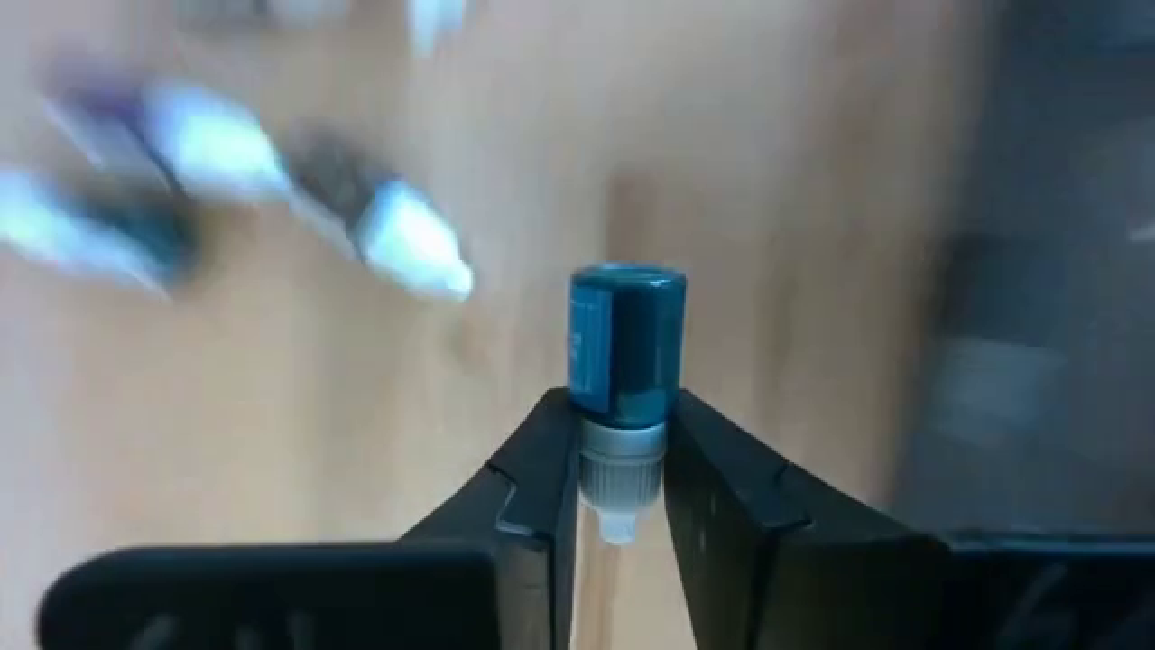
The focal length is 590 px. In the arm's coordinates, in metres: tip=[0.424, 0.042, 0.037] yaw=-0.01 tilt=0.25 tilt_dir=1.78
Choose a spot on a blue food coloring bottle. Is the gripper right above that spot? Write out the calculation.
Blue food coloring bottle: at (627, 340)
Going straight down, the gripper lands at: (631, 424)
Gap right in the picture ≈ -0.002 m
Gap up in the picture ≈ 0.019 m
Picture right, in the arm's axes = (cos(yaw), sin(yaw)) = (cos(-0.01), sin(-0.01)) = (1.000, -0.010)
Picture up, in the arm's axes = (-sin(yaw), cos(yaw)) = (0.010, 1.000)
Move = gap right · picture right + gap up · picture up = -0.002 · (1.000, -0.010) + 0.019 · (0.010, 1.000) = (-0.002, 0.019) m
Goal = tip + move = (0.424, 0.042) + (-0.002, 0.019) = (0.422, 0.061) m
Distance to move = √((-0.002)² + 0.019²) = 0.019 m
Lined up (within 0.02 m)? 0.019 < 0.02, so yes
